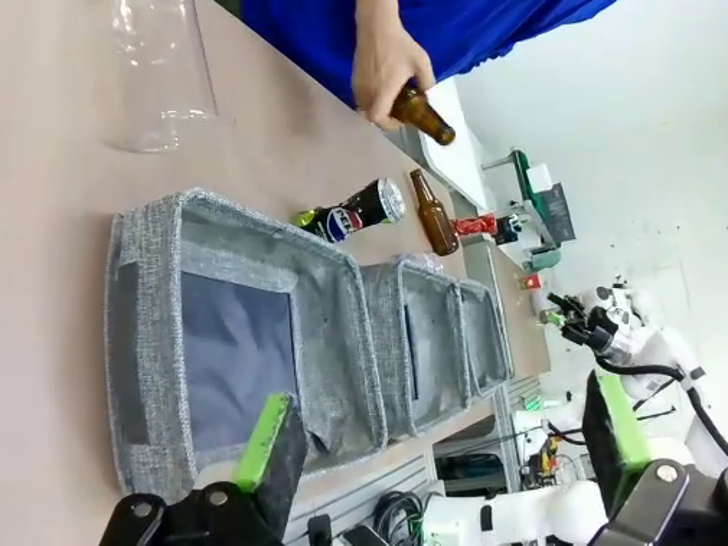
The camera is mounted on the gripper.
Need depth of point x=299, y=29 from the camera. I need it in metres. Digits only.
0.74
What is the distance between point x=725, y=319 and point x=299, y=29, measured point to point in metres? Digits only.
3.38
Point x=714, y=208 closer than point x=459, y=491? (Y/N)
N
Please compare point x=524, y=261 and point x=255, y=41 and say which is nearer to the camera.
point x=255, y=41
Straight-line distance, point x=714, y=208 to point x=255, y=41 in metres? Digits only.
3.47
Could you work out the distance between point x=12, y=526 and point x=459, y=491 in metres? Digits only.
2.57
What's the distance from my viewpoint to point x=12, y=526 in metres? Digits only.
0.25
